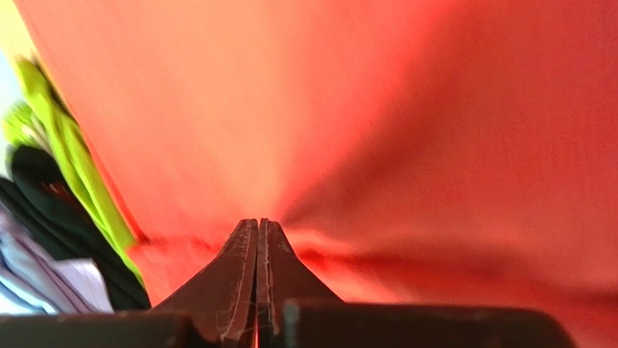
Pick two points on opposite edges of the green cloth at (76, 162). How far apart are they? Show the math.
Real size ≈ 22.4 cm
Opposite edges: (25, 60), (129, 268)
Size in the image = √((129 - 25)² + (268 - 60)²) = 233 px
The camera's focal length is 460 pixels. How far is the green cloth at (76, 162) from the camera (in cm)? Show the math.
Distance from the camera = focal length · real size / size in the image = 460 · 22.4 / 233 = 44.2 cm
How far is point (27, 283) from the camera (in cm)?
41.8
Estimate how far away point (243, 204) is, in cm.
20.0
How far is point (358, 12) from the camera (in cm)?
10.4
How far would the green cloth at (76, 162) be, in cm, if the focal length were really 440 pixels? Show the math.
Distance from the camera = focal length · real size / size in the image = 440 · 22.4 / 233 = 42.3 cm
